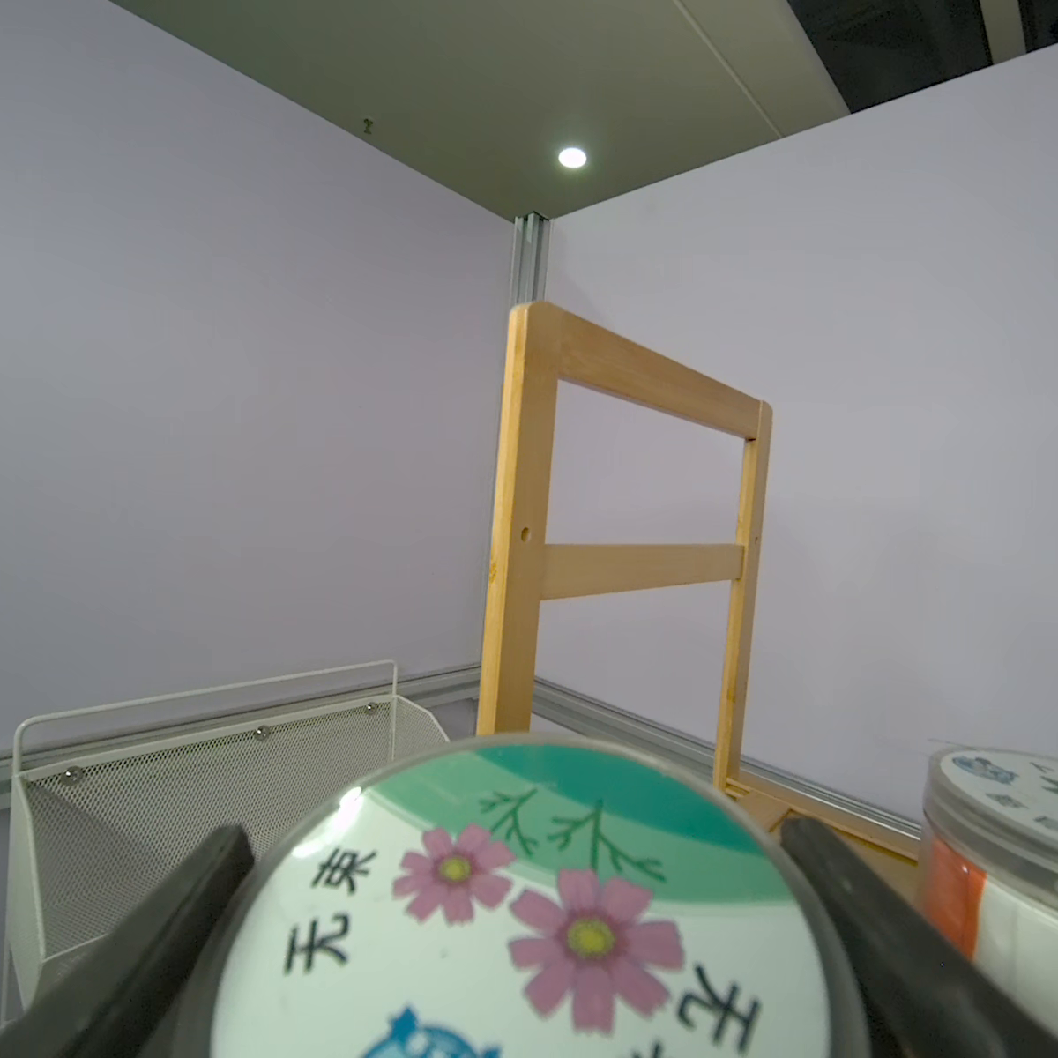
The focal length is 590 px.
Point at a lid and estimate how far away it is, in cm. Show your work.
Position in the image: (532, 894)
Endpoints: (236, 896), (815, 896)
Size in the image = 815 - 236 = 579 px
Physical size ≈ 8.0 cm
Depth = focal length × physical size / size in the image = 590 × 8.0 / 579 = 8.2 cm
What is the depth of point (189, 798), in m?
0.494
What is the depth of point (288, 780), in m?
0.556
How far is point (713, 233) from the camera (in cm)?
58.8
